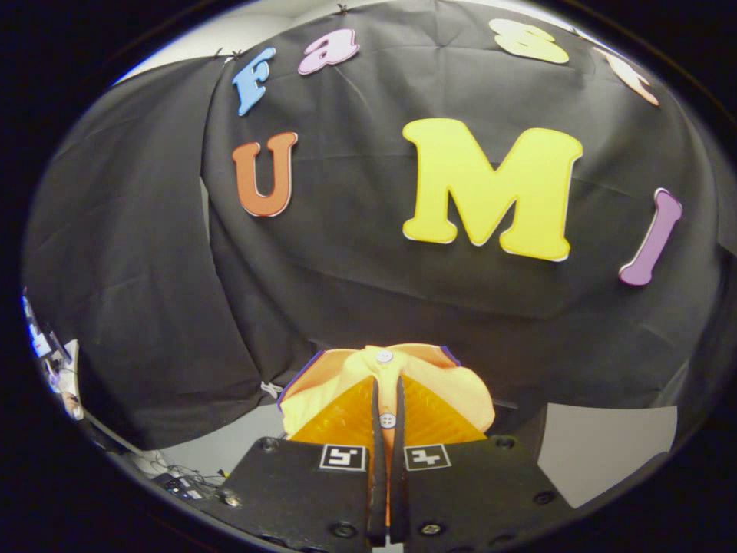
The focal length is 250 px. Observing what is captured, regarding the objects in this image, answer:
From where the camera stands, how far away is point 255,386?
115.3cm

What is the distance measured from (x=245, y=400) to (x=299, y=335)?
0.697m

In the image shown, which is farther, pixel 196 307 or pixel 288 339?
pixel 288 339

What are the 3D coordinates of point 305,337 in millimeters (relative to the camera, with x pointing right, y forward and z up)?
(-265, 972, -286)

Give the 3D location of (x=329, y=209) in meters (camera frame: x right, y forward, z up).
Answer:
(-0.102, 0.611, 0.197)

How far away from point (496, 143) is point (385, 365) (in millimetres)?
467

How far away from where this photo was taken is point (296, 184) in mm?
619

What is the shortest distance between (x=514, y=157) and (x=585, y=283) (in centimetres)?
35.5

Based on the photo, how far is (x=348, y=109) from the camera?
44.3 cm

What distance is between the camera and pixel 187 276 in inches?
29.30

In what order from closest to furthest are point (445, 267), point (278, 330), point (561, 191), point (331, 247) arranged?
point (561, 191), point (445, 267), point (331, 247), point (278, 330)

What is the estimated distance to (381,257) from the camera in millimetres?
610

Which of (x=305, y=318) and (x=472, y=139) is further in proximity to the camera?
(x=305, y=318)

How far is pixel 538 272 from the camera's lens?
1.449ft

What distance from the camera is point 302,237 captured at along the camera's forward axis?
0.705 metres

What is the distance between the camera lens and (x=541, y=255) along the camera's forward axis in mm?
415

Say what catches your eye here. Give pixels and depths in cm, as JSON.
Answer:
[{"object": "orange garment", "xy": [431, 384], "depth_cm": 12.7}]

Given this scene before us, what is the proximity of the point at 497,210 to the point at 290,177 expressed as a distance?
1.759 ft
